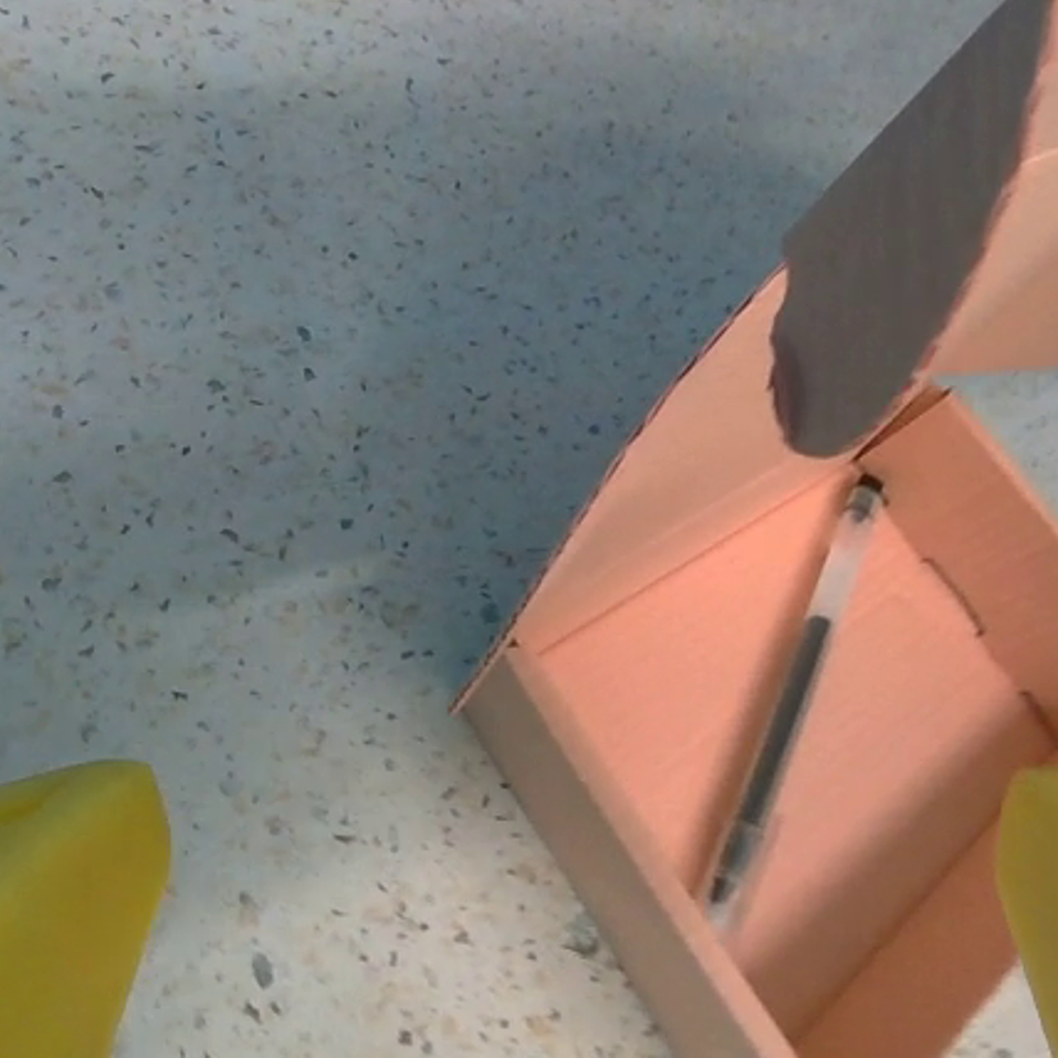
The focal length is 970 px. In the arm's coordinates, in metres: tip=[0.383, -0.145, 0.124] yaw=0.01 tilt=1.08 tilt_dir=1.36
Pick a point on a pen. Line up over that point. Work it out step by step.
Pen: at (745, 836)
Spot straight below the gripper: (349, 935)
Gap right in the image ≈ 0.088 m
Gap up in the image ≈ 0.026 m
Image right, in the arm's axes = (cos(yaw), sin(yaw)) = (cos(0.01), sin(0.01)) = (1.000, 0.010)
Image up, in the arm's axes = (-sin(yaw), cos(yaw)) = (-0.010, 1.000)
Move = gap right * image right + gap up * image up = 0.088 * (1.000, 0.010) + 0.026 * (-0.010, 1.000) = (0.088, 0.027) m
New position = tip + move = (0.383, -0.145) + (0.088, 0.027) = (0.471, -0.118) m
Length of the move = sqrt(0.088^2 + 0.027^2) = 0.092 m
Lined up already (within 0.02 m)? 0.092 >= 0.02, so no
